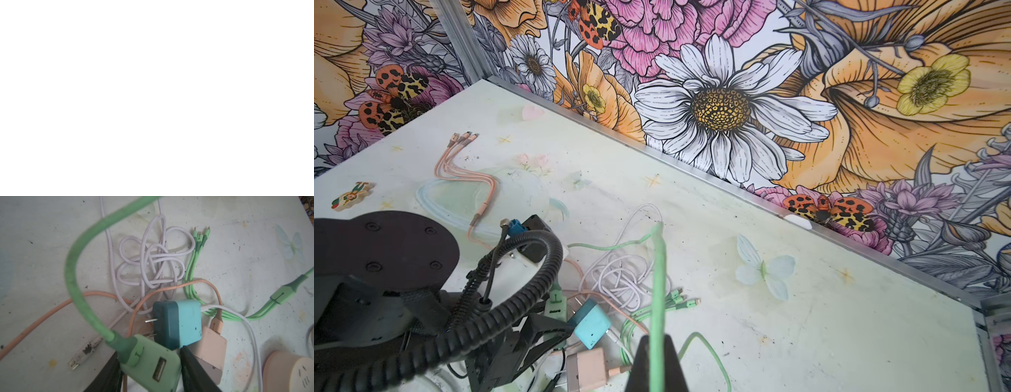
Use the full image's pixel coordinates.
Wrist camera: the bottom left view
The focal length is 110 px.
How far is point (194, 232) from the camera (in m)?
0.175
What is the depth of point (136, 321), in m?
0.126
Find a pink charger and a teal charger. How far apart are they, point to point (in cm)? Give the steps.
Pink charger: at (210, 349), depth ≈ 11.6 cm
Teal charger: at (183, 321), depth ≈ 10.1 cm
Difference in the image plane ≈ 4.5 cm
Depth difference = 11.6 - 10.1 = 1.5 cm
Straight-line distance = √(difference in the image plane² + depth difference²) = √(4.5² + 1.5²) = 4.7 cm
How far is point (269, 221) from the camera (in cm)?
25.5
